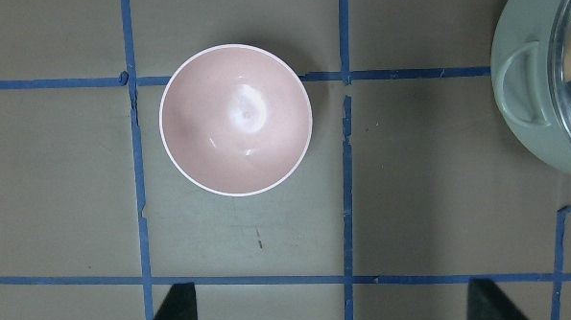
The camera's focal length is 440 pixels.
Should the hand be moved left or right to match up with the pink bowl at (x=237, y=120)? Left.
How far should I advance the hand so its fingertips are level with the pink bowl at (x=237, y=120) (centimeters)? 33.4 cm.
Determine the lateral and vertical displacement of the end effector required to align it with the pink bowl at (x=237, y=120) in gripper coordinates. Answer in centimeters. Left 7.5 cm; up 3.7 cm.
